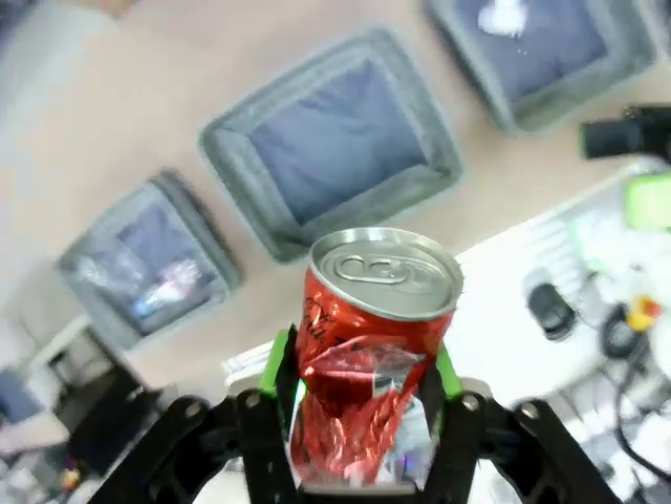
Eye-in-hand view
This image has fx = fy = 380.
### Give me the range from the camera to the can at 372,336.
10.9 cm

### how much further back is the spot at pixel 507,87 compared to the spot at pixel 390,255
32.2 cm

### Relative to the camera, is the spot at pixel 133,236 nearer than the spot at pixel 260,478?
No

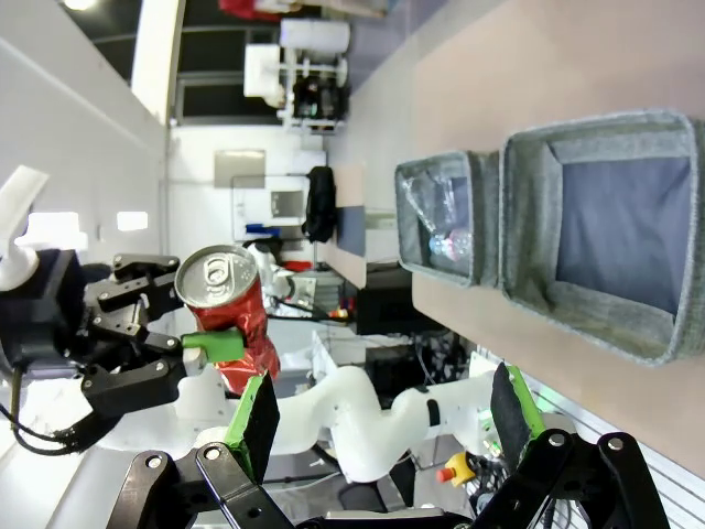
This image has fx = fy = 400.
### Give me the range from the camera to the spot at pixel 409,228.
85.3 cm

### how much further back is the spot at pixel 243,68 compared to the spot at pixel 407,34
246.9 cm

### Relative to the camera, is the spot at pixel 153,190 nearer than the spot at pixel 355,251?
No

